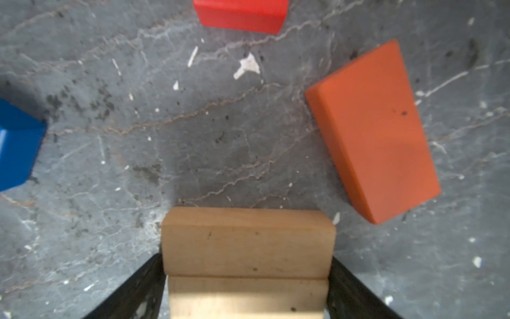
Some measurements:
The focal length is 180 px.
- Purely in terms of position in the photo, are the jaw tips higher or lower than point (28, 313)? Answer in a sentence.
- In the photo, the jaw tips appear higher than point (28, 313).
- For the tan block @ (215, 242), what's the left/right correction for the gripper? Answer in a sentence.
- To be in line with the tan block @ (215, 242), the fingertips should slide 0.011 meters to the left.
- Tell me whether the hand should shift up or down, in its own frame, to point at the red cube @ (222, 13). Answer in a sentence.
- To aim directly at the red cube @ (222, 13), the end effector must shift, in its own frame, up.
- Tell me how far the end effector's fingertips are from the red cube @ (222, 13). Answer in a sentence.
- The gap between the jaw tips and the red cube @ (222, 13) is about 0.102 meters.
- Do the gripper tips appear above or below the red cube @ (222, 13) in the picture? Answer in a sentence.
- The gripper tips appear below the red cube @ (222, 13) in the picture.
